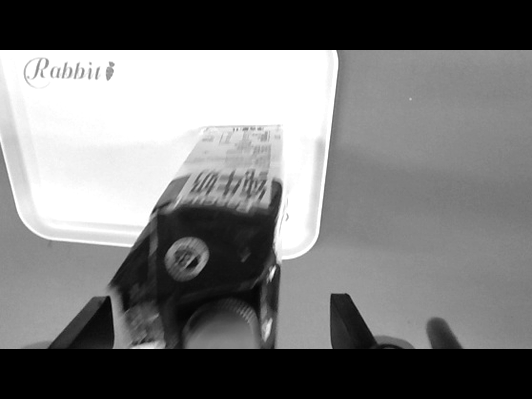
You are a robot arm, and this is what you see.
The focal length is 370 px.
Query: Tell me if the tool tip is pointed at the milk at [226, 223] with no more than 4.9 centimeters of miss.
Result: Yes.
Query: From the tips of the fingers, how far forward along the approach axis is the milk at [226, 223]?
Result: ~1.2 centimeters.
